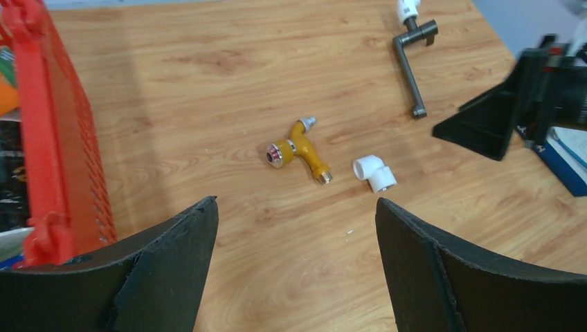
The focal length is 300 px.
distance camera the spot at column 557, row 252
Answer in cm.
50.4

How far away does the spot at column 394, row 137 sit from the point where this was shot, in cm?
52.6

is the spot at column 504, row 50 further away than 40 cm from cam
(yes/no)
yes

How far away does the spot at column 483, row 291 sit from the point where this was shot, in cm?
6.4

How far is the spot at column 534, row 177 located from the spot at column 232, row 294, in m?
0.581

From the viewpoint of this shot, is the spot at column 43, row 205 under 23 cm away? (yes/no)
yes

